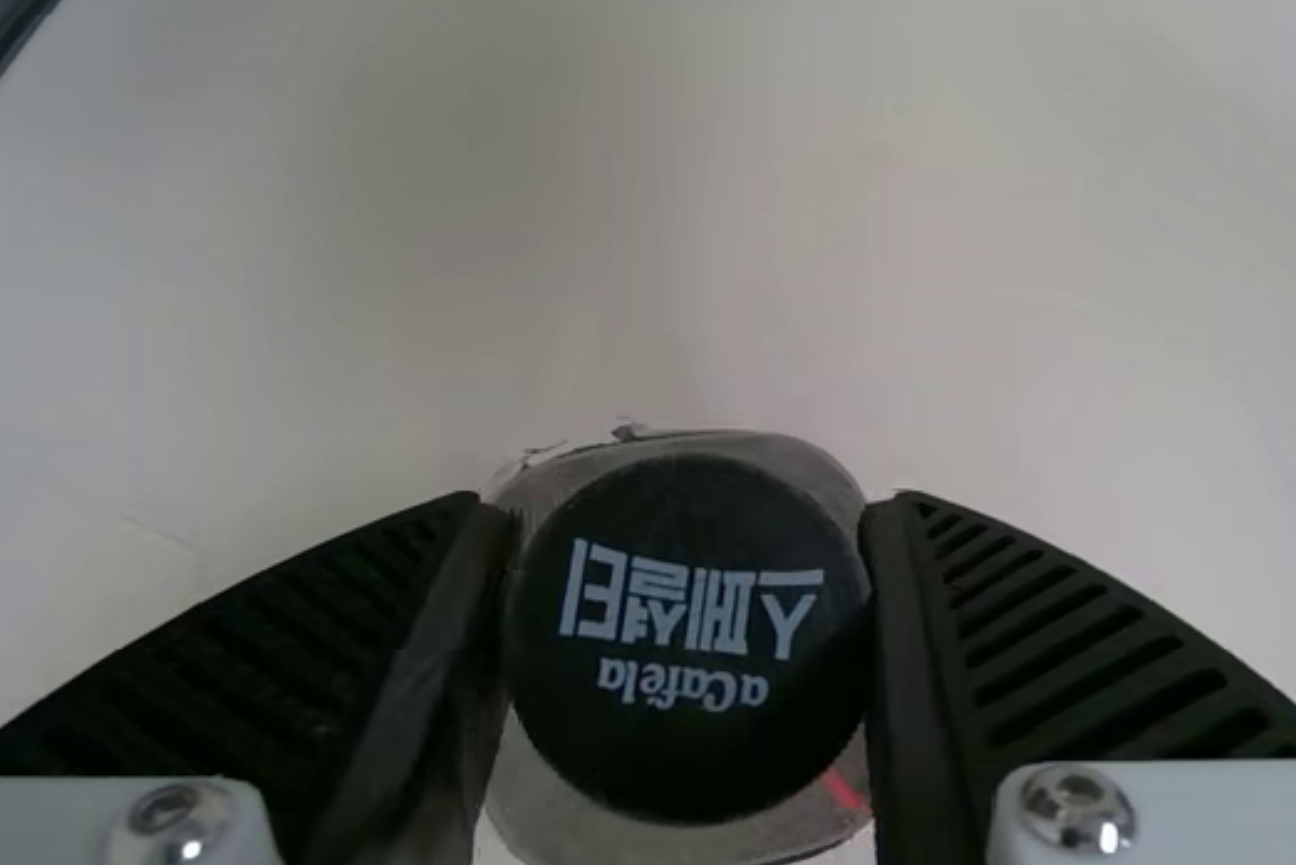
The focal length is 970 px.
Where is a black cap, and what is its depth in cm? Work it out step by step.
Location: (687, 643)
Edges: (686, 454), (686, 821)
Size in the image = 821 - 454 = 367 px
Actual size ≈ 3.8 cm
Depth = focal length × actual size / size in the image = 970 × 3.8 / 367 = 10.0 cm
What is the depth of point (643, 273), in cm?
27.6
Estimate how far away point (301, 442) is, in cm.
25.5
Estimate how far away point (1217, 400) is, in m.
0.29
